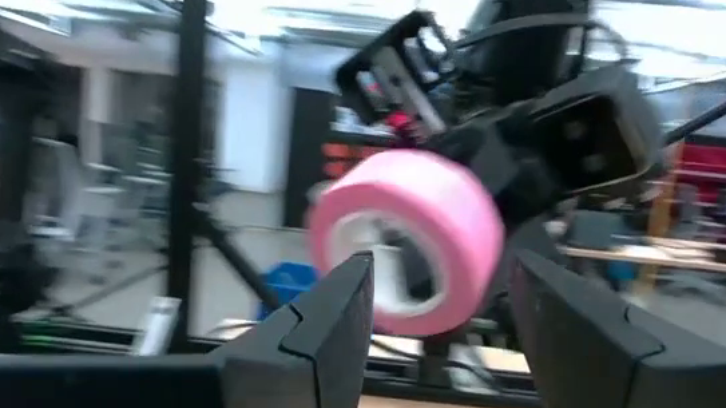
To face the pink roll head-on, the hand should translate 1 cm to the left and 1 cm up.
